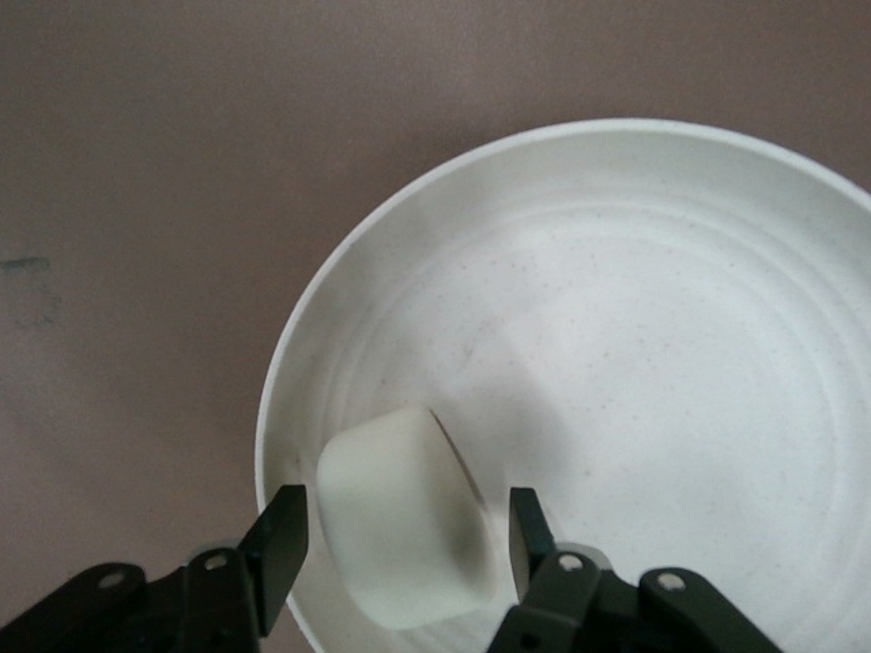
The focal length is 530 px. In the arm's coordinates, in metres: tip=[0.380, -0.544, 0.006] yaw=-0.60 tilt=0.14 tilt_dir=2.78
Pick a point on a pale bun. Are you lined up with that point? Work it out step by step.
Pale bun: pixel (396, 512)
Going straight down, the gripper lands at: (406, 531)
Error right in the picture ≈ 0.003 m
Error up in the picture ≈ 0.018 m
Picture right, in the arm's axes = (cos(yaw), sin(yaw)) = (cos(-0.60), sin(-0.60)) = (0.825, -0.565)
Picture up, in the arm's axes = (-sin(yaw), cos(yaw)) = (0.565, 0.825)
Move = error right * picture right + error up * picture up = 0.003 * (0.825, -0.565) + 0.018 * (0.565, 0.825) = (0.013, 0.013) m
Target = tip + move = (0.380, -0.544) + (0.013, 0.013) = (0.393, -0.531) m
Length of the move = sqrt(0.013^2 + 0.013^2) = 0.018 m
Lined up (within 0.02 m)? 0.018 < 0.02, so yes
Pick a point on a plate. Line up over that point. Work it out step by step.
Plate: pixel (652, 339)
Going straight down, the gripper lands at: (406, 531)
Error right in the picture ≈ 0.073 m
Error up in the picture ≈ 0.060 m
Picture right, in the arm's axes = (cos(yaw), sin(yaw)) = (cos(-0.60), sin(-0.60)) = (0.825, -0.565)
Picture up, in the arm's axes = (-sin(yaw), cos(yaw)) = (0.565, 0.825)
Move = error right * picture right + error up * picture up = 0.073 * (0.825, -0.565) + 0.060 * (0.565, 0.825) = (0.094, 0.008) m
Target = tip + move = (0.380, -0.544) + (0.094, 0.008) = (0.474, -0.536) m
Length of the move = sqrt(0.094^2 + 0.008^2) = 0.094 m
Already lined up (within 0.02 m)? 0.094 >= 0.02, so no
